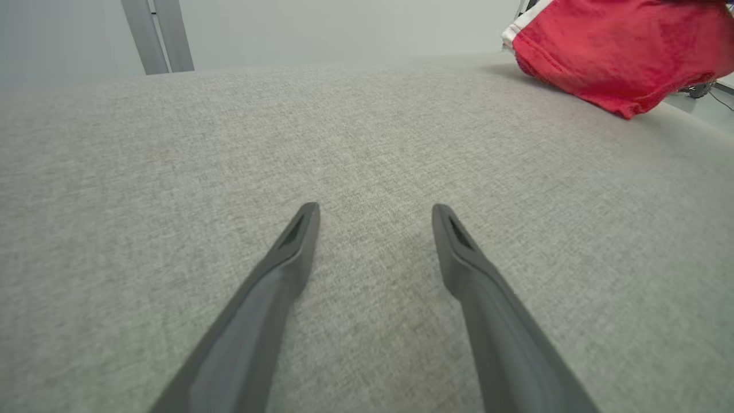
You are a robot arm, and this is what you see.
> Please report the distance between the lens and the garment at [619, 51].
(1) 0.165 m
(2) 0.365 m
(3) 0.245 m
3
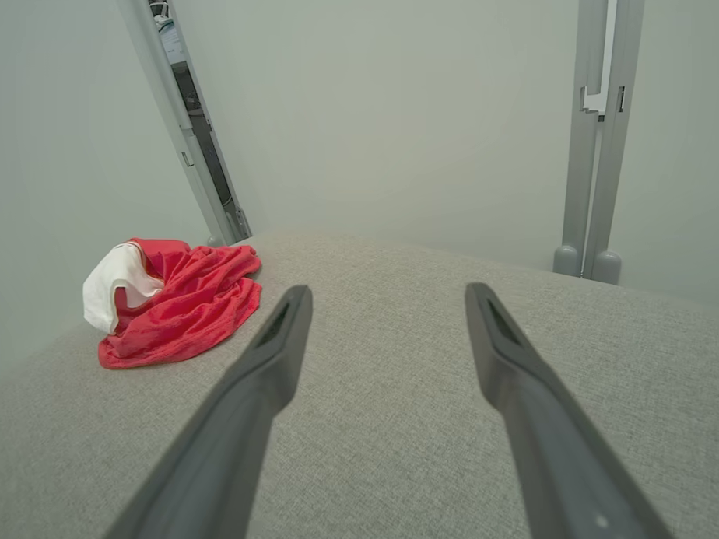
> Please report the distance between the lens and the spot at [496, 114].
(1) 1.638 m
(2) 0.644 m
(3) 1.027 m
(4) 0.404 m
2
